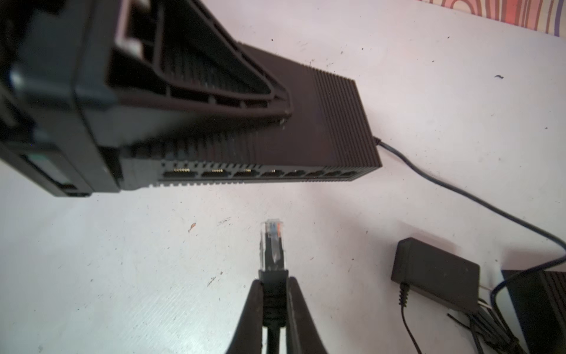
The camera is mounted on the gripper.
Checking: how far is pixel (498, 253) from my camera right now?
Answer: approximately 0.186 m
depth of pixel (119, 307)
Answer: approximately 0.184 m
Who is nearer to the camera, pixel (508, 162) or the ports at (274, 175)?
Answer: the ports at (274, 175)
